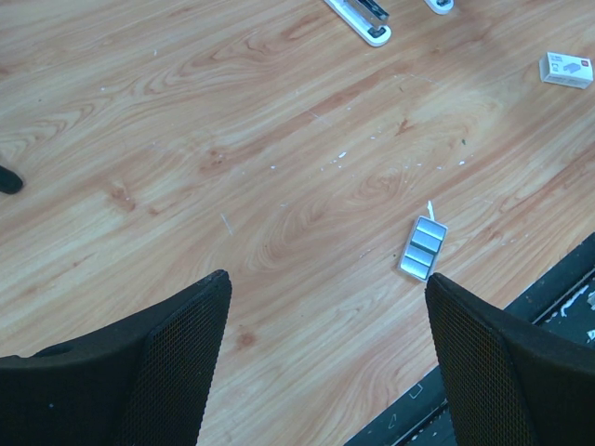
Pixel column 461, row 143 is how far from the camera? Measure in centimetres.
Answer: About 41.3 cm.
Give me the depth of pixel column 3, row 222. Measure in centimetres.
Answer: About 36.2 cm.
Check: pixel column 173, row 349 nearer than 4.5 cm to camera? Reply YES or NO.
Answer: NO.
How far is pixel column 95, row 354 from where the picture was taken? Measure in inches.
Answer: About 2.9 in.
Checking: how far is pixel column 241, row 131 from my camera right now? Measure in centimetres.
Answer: About 40.2 cm.
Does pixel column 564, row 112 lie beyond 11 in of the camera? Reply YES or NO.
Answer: YES.
